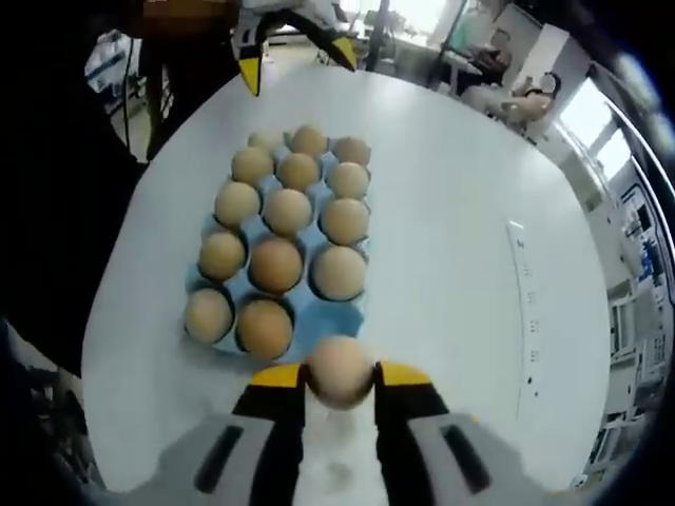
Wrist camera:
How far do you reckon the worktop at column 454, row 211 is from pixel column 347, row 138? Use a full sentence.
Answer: The distance separating the worktop at column 454, row 211 and pixel column 347, row 138 is roughly 16.0 centimeters.
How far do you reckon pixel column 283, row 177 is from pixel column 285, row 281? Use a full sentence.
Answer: The distance separating pixel column 283, row 177 and pixel column 285, row 281 is roughly 9.7 centimeters.
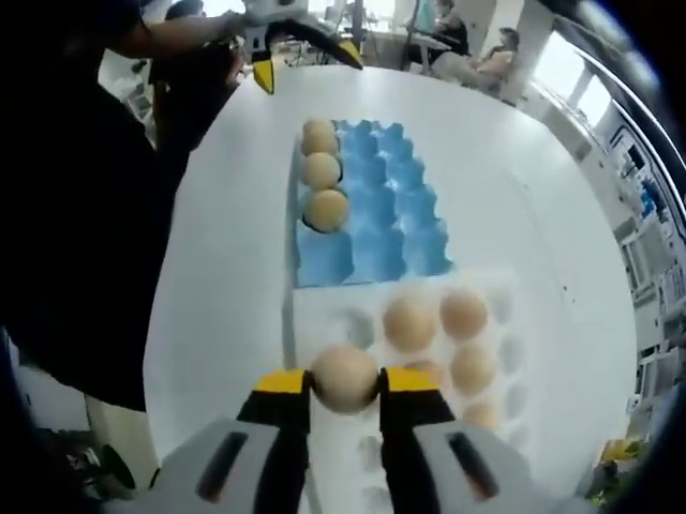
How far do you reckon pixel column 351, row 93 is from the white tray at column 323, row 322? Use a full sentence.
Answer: The distance separating pixel column 351, row 93 and the white tray at column 323, row 322 is roughly 45.3 centimeters.
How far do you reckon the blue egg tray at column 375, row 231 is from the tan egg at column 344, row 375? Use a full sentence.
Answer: The distance separating the blue egg tray at column 375, row 231 and the tan egg at column 344, row 375 is roughly 13.9 centimeters.
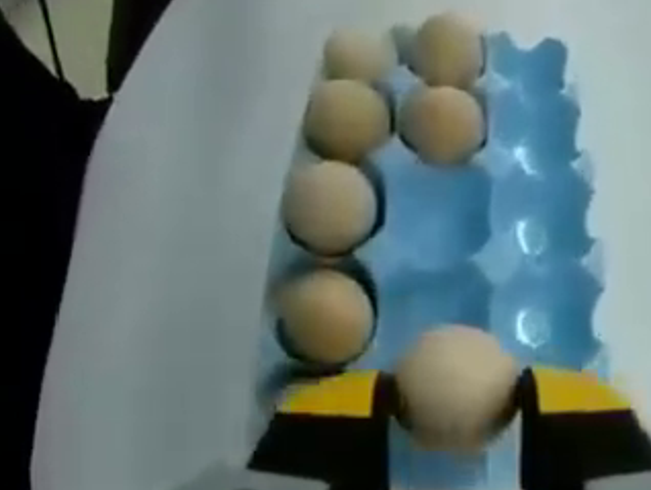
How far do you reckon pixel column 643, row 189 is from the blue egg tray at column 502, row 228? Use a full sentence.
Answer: The distance separating pixel column 643, row 189 and the blue egg tray at column 502, row 228 is roughly 10.2 centimeters.
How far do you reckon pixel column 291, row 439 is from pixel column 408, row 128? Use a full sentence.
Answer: The distance separating pixel column 291, row 439 and pixel column 408, row 128 is roughly 15.3 centimeters.
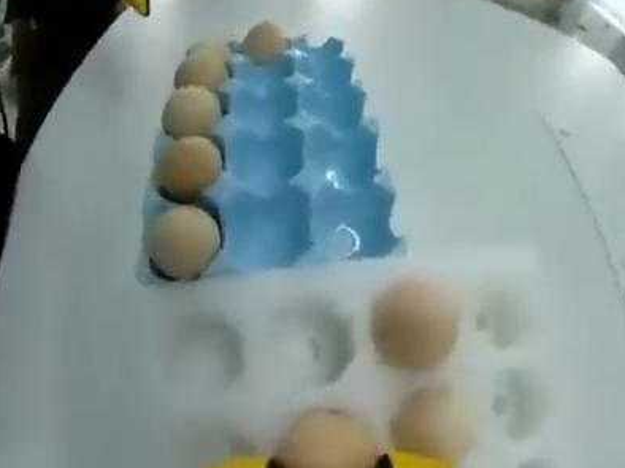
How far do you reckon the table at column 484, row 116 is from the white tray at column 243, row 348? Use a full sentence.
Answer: The distance separating the table at column 484, row 116 and the white tray at column 243, row 348 is roughly 30.0 centimeters.
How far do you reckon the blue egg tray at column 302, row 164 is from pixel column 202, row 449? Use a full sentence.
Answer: The distance separating the blue egg tray at column 302, row 164 and pixel column 202, row 449 is roughly 16.0 centimeters.
